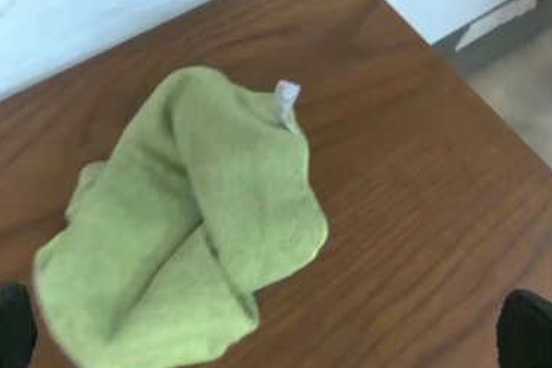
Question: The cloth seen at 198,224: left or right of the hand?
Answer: Left, I think.

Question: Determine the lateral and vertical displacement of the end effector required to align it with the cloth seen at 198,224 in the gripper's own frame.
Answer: Shift 36 mm to the left and 79 mm down.

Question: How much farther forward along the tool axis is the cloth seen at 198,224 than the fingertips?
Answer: The cloth seen at 198,224: 154 mm.

